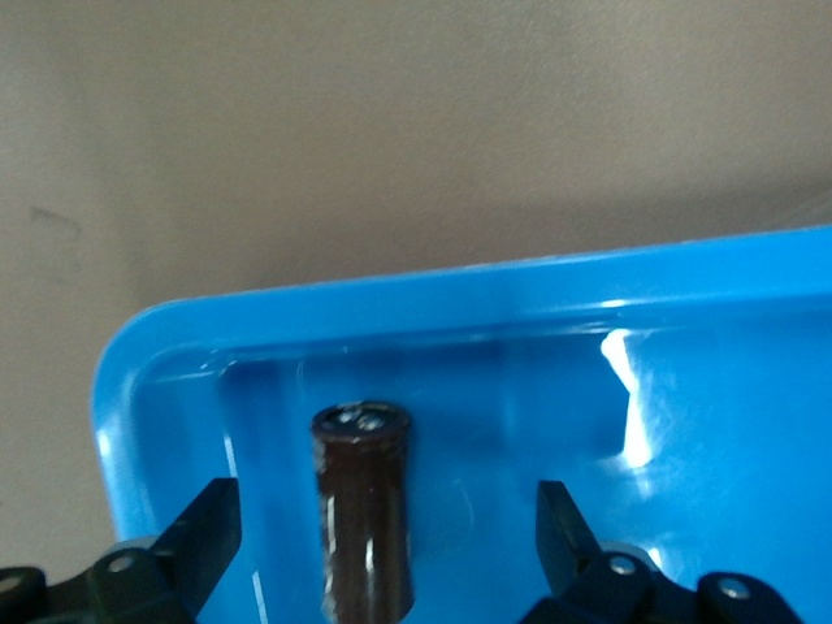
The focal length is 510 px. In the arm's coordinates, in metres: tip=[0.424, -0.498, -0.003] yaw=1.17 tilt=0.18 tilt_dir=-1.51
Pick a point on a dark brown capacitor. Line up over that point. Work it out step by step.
Dark brown capacitor: pixel (365, 507)
Spot straight below the gripper: (388, 508)
Gap right in the image ≈ 0.000 m
Gap up in the image ≈ 0.014 m
Image right, in the arm's axes = (cos(yaw), sin(yaw)) = (cos(1.17), sin(1.17)) = (0.390, 0.921)
Image up, in the arm's axes = (-sin(yaw), cos(yaw)) = (-0.921, 0.390)
Move = gap right · image right + gap up · image up = 0.000 · (0.390, 0.921) + 0.014 · (-0.921, 0.390) = (-0.013, 0.005) m
New position = tip + move = (0.424, -0.498) + (-0.013, 0.005) = (0.411, -0.493) m
Length of the move = √((-0.013)² + 0.005²) = 0.014 m
Lined up to begin with (within 0.02 m)? 0.014 < 0.02, so yes
